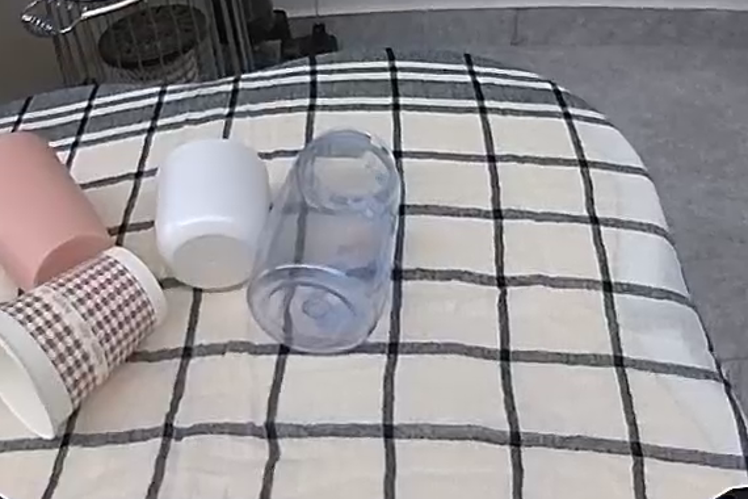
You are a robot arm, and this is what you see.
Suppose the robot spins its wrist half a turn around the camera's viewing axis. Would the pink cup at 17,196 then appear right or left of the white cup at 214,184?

right

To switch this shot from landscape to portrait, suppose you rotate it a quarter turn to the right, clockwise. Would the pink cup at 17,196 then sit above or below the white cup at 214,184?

above

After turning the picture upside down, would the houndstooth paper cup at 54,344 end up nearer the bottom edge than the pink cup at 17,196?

no

